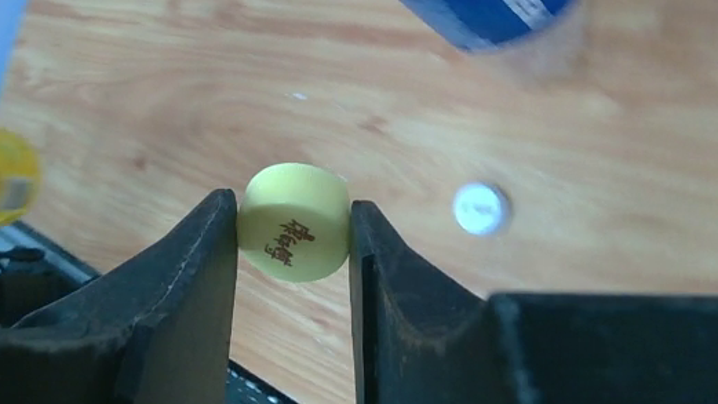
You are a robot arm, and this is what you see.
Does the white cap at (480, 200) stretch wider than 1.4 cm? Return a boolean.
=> True
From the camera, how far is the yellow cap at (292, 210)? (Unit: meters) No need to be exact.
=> I'd say 0.14 m.
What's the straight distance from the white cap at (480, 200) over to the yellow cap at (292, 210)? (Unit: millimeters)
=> 240 mm or so.
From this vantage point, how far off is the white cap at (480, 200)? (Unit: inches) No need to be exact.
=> I'd estimate 14 in.
